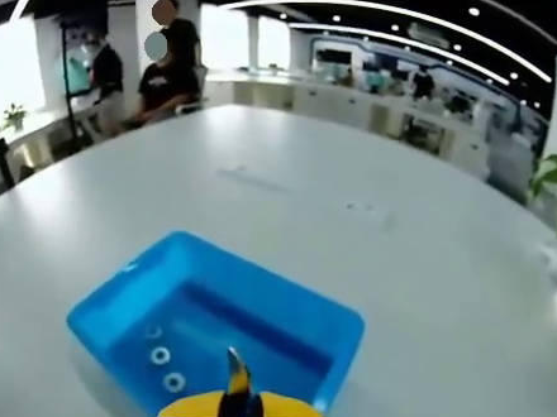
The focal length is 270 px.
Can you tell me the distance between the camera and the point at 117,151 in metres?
0.563

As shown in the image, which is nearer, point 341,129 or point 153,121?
point 341,129

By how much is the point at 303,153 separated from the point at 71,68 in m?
1.685

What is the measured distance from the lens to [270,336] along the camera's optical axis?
19.0cm

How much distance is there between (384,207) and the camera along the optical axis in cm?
40.3

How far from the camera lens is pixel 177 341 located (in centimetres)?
17.7

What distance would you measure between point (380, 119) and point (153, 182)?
2.535m

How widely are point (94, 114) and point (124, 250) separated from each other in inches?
81.99

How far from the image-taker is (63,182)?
42.1 cm

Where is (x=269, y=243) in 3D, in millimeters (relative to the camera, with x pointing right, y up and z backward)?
(-11, -39, -298)

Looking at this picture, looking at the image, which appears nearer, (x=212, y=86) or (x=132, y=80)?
(x=212, y=86)

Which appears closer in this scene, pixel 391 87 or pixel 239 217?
pixel 239 217

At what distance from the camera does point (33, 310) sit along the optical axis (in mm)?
172

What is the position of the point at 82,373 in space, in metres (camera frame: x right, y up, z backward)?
(-0.150, -0.122, -0.136)

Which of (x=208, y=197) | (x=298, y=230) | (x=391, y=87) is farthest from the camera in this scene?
(x=391, y=87)

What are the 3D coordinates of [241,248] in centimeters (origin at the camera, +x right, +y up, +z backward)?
(-4.0, -4.3, -28.6)

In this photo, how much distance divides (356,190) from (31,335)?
48.6cm

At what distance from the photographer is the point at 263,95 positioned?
3021mm

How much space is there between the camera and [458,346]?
0.639ft

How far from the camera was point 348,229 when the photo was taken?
339 mm

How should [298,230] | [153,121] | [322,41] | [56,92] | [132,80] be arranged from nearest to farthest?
[298,230], [153,121], [56,92], [132,80], [322,41]

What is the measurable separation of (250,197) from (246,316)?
0.209 m

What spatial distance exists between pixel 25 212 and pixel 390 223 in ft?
2.002
